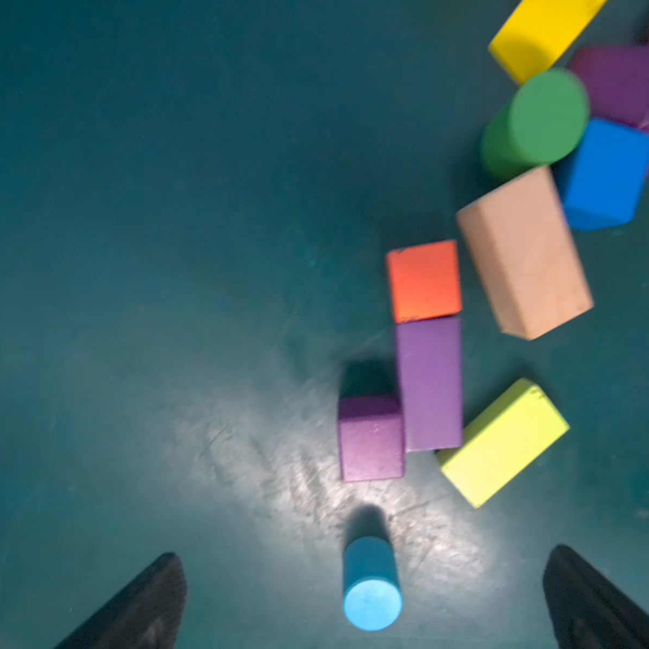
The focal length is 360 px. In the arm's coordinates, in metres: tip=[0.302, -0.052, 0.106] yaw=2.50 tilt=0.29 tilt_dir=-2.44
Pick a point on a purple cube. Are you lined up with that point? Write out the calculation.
Purple cube: pixel (370, 438)
Spot straight below the gripper: (351, 443)
Error right in the image ≈ 0.009 m
Error up in the image ≈ 0.002 m
Image right, in the arm's axes = (cos(yaw), sin(yaw)) = (cos(2.50), sin(2.50)) = (-0.801, 0.598)
Image up, in the arm's axes = (-sin(yaw), cos(yaw)) = (-0.598, -0.801)
Move = error right × image right + error up × image up = 0.009 × (-0.801, 0.598) + 0.002 × (-0.598, -0.801) = (-0.008, 0.004) m
Target = tip + move = (0.302, -0.052) + (-0.008, 0.004) = (0.294, -0.048) m
Distance to move = √((-0.008)² + 0.004²) = 0.009 m
Lined up (within 0.02 m)? 0.009 < 0.02, so yes
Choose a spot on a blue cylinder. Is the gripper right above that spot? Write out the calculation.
Blue cylinder: pixel (369, 584)
Spot straight below the gripper: (351, 443)
Error right in the image ≈ 0.009 m
Error up in the image ≈ -0.067 m
Image right, in the arm's axes = (cos(yaw), sin(yaw)) = (cos(2.50), sin(2.50)) = (-0.801, 0.598)
Image up, in the arm's axes = (-sin(yaw), cos(yaw)) = (-0.598, -0.801)
Move = error right × image right + error up × image up = 0.009 × (-0.801, 0.598) + (-0.067) × (-0.598, -0.801) = (0.033, 0.059) m
Target = tip + move = (0.302, -0.052) + (0.033, 0.059) = (0.335, 0.007) m
Distance to move = √(0.033² + 0.059²) = 0.068 m
Lined up (within 0.02 m)? 0.068 ≥ 0.02, so no
